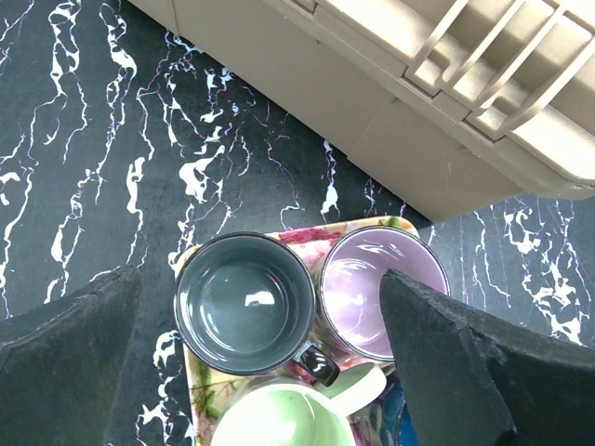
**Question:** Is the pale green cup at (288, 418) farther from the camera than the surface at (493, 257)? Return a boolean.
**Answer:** False

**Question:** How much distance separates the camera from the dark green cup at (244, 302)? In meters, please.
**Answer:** Approximately 0.320 m

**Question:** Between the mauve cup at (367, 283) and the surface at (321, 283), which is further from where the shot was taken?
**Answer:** The mauve cup at (367, 283)

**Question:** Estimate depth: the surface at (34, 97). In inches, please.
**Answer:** Approximately 13.9 in

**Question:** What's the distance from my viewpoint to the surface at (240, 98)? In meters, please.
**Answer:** Approximately 0.385 m

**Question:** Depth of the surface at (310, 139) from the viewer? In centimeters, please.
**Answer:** Approximately 38.6 cm

